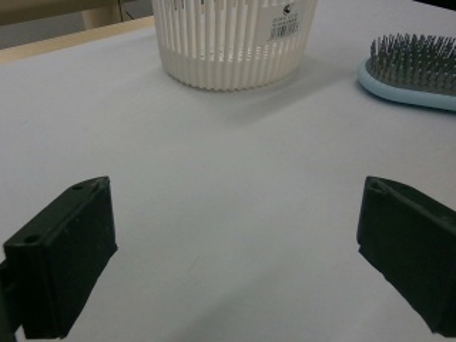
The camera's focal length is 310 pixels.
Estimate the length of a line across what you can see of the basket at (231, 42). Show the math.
Actual size ≈ 13.4 cm
Edges: (158, 45), (304, 45)
Size in the image = 304 − 158 = 146 px
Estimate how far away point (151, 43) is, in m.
0.371
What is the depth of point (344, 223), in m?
0.189
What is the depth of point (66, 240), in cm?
6.9
